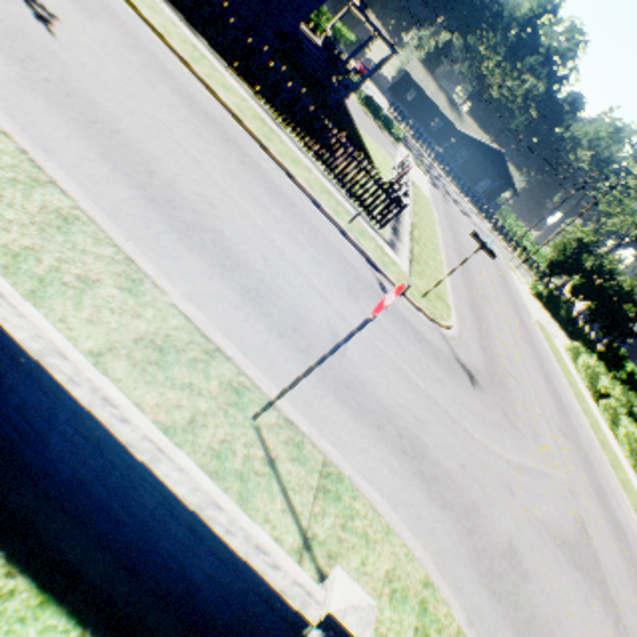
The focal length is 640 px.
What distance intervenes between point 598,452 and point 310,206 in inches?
624

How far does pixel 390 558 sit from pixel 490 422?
26.5 ft

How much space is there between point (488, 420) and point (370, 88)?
60.5m

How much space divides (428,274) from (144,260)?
14.2 metres

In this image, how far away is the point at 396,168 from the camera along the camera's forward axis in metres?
32.7

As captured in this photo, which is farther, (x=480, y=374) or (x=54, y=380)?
(x=480, y=374)

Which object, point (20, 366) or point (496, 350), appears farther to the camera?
point (496, 350)

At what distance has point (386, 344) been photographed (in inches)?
520

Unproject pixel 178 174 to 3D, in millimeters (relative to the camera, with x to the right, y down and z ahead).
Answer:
(-2271, -2441, 10672)

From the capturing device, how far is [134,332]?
6901 mm

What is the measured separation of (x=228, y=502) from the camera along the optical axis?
511 cm

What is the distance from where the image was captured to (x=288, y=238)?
12840mm

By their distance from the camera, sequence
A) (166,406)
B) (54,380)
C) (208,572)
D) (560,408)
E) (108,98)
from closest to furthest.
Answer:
(54,380), (208,572), (166,406), (108,98), (560,408)

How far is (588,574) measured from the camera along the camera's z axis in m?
13.5

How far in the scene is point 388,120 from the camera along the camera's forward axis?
48.2 m

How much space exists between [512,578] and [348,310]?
17.5 feet

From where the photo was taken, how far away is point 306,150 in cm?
1926

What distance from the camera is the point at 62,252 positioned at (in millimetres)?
6821

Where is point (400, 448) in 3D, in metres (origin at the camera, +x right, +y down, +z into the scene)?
(1.34, 1.93, 10.36)

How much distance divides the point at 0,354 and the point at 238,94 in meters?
14.0

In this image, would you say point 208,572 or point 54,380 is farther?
point 208,572

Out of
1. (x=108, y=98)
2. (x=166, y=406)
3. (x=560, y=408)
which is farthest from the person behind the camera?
(x=560, y=408)

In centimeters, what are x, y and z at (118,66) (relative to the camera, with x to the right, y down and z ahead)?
(-369, -474, 1179)
